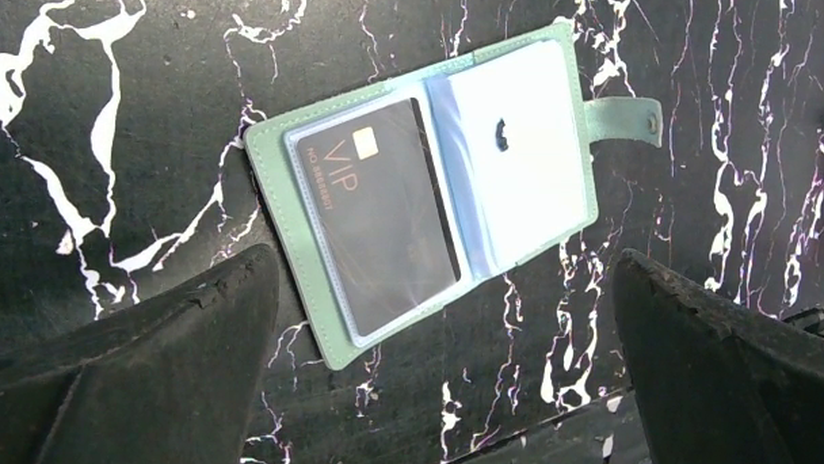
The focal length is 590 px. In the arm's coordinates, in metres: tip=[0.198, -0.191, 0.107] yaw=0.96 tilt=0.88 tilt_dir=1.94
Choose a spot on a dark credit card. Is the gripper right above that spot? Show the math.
Dark credit card: pixel (365, 156)
Where the gripper would land: (318, 201)
Error right in the picture ≈ 0.019 m
Error up in the picture ≈ 0.015 m
Picture right, in the arm's axes = (cos(yaw), sin(yaw)) = (cos(0.96), sin(0.96)) = (0.574, 0.819)
Picture up, in the arm's axes = (-sin(yaw), cos(yaw)) = (-0.819, 0.574)
Move = error right * picture right + error up * picture up = 0.019 * (0.574, 0.819) + 0.015 * (-0.819, 0.574) = (-0.001, 0.024) m
New position = tip + move = (0.198, -0.191) + (-0.001, 0.024) = (0.197, -0.167) m
Distance to move = sqrt((-0.001)^2 + 0.024^2) = 0.024 m
Lined up (within 0.02 m)? 0.024 >= 0.02, so no
